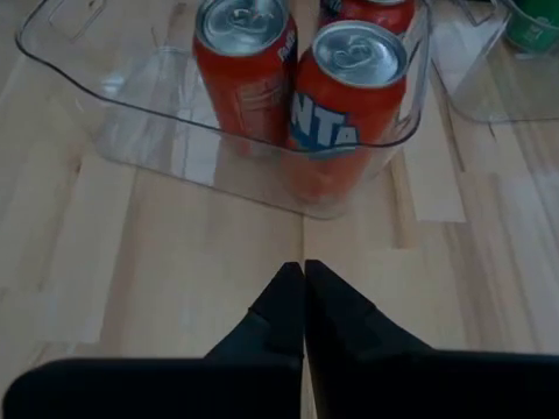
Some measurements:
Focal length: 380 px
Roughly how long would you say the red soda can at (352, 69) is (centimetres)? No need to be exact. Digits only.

13

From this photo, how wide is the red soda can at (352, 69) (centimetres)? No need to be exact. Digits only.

6

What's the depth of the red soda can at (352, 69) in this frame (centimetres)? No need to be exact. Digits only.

21

